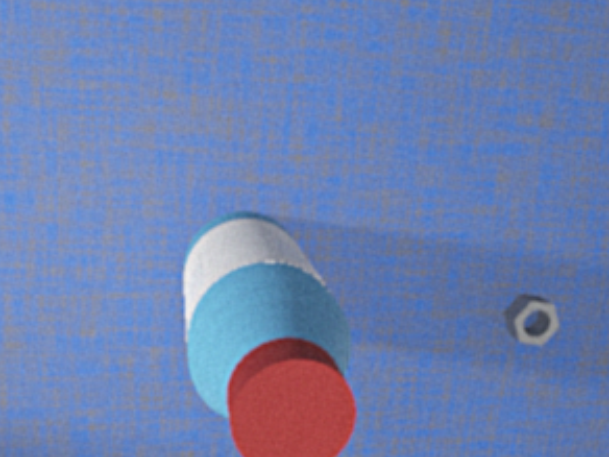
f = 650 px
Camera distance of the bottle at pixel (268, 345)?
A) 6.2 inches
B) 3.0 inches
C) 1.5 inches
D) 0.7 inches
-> A)
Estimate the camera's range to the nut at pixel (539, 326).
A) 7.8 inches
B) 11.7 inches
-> B)
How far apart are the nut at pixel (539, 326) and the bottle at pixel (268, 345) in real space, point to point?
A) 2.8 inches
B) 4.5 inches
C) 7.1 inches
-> C)
